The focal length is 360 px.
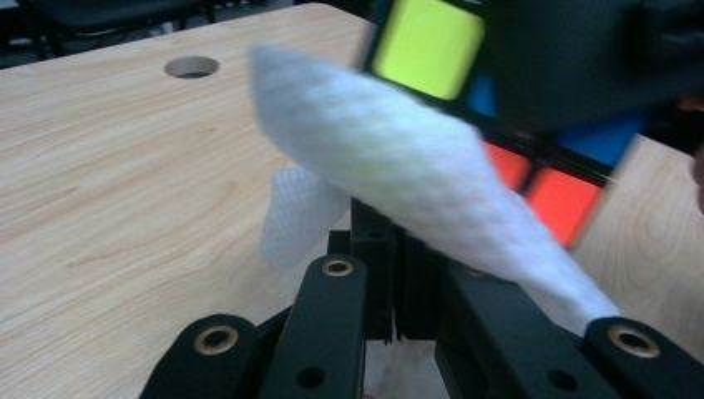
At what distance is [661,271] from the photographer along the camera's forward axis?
216 mm

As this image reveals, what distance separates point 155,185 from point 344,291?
20.5 cm

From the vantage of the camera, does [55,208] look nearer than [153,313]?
No

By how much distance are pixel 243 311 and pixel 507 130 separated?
153 mm

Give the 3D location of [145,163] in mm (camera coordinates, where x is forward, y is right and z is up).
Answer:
(243, -139, 24)

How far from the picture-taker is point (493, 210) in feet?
0.25

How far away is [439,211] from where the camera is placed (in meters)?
0.08

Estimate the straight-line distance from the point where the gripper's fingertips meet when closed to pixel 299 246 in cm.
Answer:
5.8

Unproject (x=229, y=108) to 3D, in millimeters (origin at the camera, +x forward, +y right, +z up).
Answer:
(299, -100, 75)

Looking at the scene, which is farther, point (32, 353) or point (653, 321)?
point (653, 321)

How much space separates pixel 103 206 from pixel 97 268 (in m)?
0.05

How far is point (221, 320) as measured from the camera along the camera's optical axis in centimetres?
6.3

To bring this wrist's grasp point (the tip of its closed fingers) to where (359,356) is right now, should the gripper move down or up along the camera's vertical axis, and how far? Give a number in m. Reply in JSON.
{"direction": "down", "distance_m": 0.016}

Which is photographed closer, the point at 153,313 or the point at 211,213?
the point at 153,313

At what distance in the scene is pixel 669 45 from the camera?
0.155 feet

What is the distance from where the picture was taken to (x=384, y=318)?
81 millimetres

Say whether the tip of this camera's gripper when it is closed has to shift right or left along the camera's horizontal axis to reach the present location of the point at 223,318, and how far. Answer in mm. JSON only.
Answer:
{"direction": "left", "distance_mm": 33}

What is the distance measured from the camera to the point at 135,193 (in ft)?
0.73

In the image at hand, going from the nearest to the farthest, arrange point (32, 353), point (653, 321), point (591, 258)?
point (32, 353) → point (653, 321) → point (591, 258)

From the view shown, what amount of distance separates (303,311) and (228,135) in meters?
0.24

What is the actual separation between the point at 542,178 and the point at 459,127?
1.9cm

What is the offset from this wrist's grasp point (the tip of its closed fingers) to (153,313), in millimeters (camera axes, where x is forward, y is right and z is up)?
(57, -104, -48)

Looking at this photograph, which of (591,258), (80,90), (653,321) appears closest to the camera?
(653,321)

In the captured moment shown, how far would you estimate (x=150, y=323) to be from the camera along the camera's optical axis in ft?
0.55

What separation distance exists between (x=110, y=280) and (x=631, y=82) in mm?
214

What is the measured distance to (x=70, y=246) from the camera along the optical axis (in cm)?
19.1

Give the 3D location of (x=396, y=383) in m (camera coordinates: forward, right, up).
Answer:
(0.157, 0.020, -0.081)
